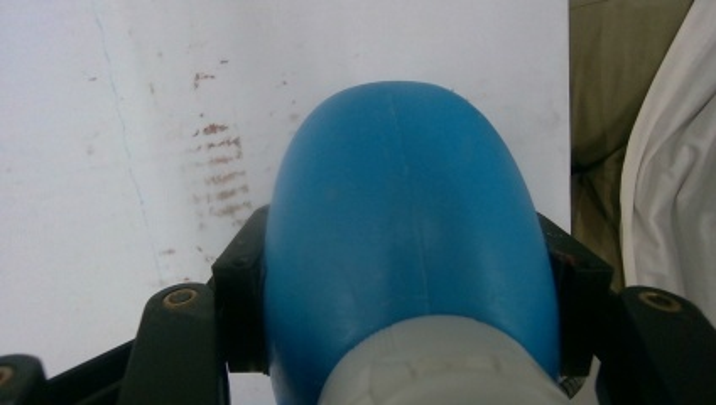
### what is distance between the surface at (17, 297) and the surface at (61, 265)
A. 0.020 metres
B. 0.039 metres
B.

### how far away is the surface at (70, 341) from the camera in this shot
A. 0.057 metres
B. 0.262 metres
C. 0.027 metres
D. 0.123 metres
B.

### How far off is the surface at (625, 363) from the surface at (460, 75)?
A. 0.113 metres
B. 0.406 metres
C. 0.060 metres
D. 0.214 metres
D.

### How far back from the lens is the surface at (537, 49)?
A. 0.793 metres
B. 0.244 metres
C. 0.135 metres
D. 0.440 metres
B.

### I'm wondering how far the surface at (70, 341) is from the surface at (537, 49).
A. 0.137 metres
B. 0.386 metres
C. 0.230 metres
B.

